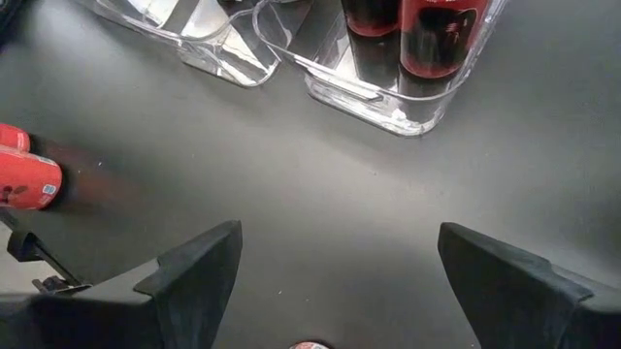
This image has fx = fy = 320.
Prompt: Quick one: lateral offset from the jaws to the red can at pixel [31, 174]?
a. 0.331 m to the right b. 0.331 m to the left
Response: b

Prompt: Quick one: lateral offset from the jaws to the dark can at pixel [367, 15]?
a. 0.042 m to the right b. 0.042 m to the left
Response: a

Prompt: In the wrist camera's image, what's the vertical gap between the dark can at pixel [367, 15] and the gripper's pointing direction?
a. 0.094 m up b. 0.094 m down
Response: a

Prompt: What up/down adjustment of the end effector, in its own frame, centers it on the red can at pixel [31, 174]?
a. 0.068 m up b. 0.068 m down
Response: b

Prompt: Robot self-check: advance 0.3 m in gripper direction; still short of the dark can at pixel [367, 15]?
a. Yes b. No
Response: b

